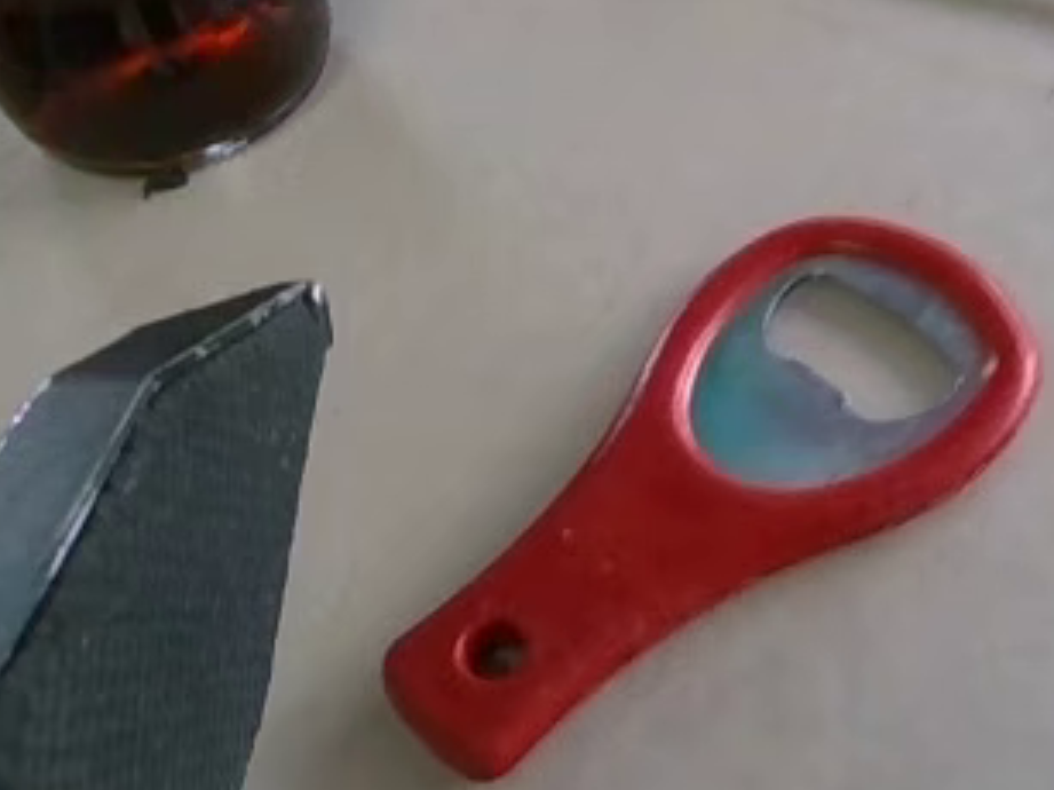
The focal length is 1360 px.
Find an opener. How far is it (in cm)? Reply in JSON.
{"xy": [722, 479], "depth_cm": 16.7}
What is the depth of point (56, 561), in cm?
6.3
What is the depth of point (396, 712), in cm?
15.1
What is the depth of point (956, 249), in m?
0.194
